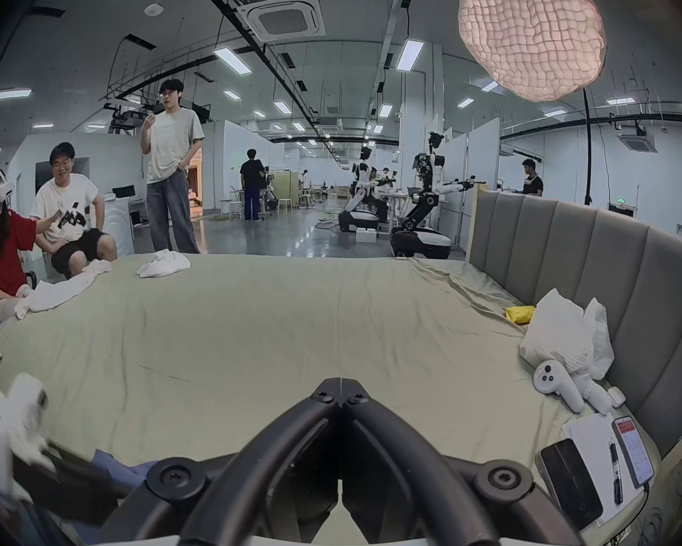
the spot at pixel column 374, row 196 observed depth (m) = 4.08
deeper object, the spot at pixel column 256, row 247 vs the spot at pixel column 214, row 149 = spot at pixel column 214, row 149
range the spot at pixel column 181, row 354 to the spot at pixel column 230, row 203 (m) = 6.41
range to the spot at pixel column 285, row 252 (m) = 3.04
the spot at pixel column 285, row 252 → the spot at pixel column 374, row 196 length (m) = 2.01
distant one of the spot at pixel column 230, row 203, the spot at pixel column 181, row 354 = spot at pixel column 230, row 203
